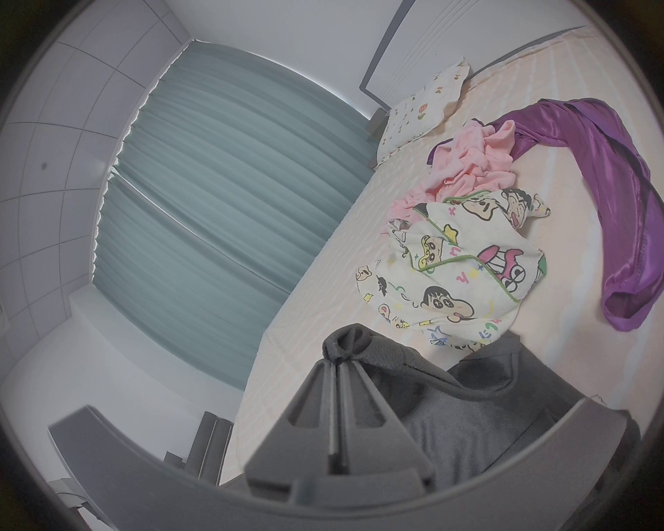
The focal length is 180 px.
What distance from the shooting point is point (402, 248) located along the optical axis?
246mm

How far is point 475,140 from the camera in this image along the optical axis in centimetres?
18.8

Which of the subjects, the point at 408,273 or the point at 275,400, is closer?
the point at 408,273

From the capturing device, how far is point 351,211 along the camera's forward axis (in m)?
1.067

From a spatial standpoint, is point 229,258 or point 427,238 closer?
point 427,238

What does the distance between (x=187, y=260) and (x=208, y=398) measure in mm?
1680

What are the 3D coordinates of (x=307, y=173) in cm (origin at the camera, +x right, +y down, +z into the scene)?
(-20.0, -76.5, 137.7)

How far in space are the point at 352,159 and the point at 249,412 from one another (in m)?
1.817

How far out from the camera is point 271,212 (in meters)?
1.425

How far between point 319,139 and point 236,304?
1708mm

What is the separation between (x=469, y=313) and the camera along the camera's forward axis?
0.137 metres

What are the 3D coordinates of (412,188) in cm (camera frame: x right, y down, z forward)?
(23.3, -22.3, 46.8)

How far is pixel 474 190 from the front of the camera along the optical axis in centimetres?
17.2

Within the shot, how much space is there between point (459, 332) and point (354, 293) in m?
0.302

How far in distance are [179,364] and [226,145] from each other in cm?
252.5

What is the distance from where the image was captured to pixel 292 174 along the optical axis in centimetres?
136.1

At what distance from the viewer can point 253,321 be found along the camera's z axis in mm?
1721

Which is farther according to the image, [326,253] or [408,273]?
[326,253]

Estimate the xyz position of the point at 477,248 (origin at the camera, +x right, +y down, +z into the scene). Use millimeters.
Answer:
(119, -14, 121)

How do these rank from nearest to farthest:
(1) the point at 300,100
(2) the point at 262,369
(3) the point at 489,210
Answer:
1. (3) the point at 489,210
2. (2) the point at 262,369
3. (1) the point at 300,100

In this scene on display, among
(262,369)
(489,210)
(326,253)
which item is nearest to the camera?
(489,210)

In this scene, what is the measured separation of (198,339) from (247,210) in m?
1.590

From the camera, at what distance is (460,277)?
14.0 centimetres
